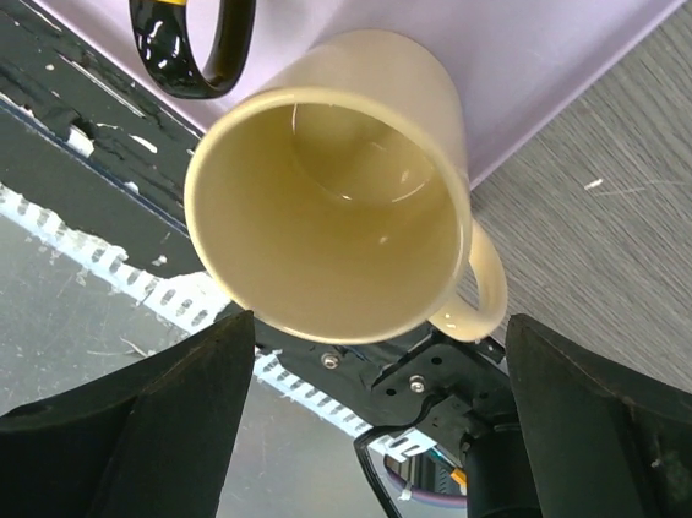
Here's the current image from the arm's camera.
1. How far is the cream-yellow cup from the end effector fingertips in m?
0.071m.
